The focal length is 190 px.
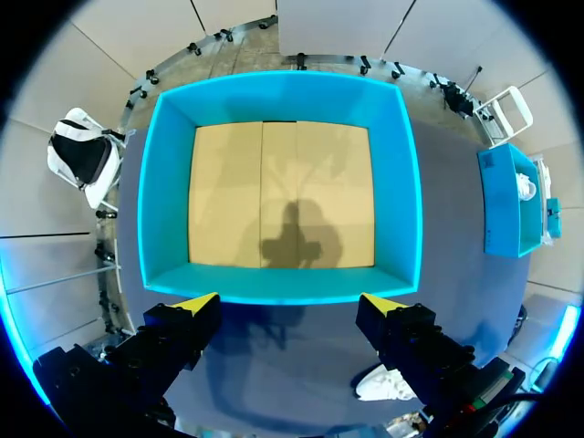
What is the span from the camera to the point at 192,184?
0.337 metres

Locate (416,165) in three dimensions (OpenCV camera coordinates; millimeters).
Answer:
(164, -75, 205)

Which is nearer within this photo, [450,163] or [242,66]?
[450,163]

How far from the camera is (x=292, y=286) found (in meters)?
0.247

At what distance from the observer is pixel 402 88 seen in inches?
44.02

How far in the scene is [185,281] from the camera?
0.233 m

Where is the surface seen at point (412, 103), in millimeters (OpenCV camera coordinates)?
(1004, -984, 1118)

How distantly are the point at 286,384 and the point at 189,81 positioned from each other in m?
1.939

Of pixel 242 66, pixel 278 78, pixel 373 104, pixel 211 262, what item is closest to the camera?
pixel 278 78

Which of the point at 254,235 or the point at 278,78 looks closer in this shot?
the point at 278,78

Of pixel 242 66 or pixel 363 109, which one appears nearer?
pixel 363 109

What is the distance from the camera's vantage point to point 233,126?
336 millimetres

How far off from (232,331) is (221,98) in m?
0.437

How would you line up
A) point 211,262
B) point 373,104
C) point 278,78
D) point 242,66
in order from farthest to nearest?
point 242,66, point 211,262, point 373,104, point 278,78

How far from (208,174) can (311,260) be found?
25.0 cm

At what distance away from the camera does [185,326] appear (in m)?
0.062

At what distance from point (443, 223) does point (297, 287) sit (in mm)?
374

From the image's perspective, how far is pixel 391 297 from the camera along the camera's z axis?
1.131 feet

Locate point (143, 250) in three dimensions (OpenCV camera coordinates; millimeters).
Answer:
(-199, 37, 204)

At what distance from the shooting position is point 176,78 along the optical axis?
112.1 centimetres

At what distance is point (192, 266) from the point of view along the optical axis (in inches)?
12.13

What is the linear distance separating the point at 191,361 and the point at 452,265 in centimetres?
53.0

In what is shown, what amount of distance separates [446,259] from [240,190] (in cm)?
48.7
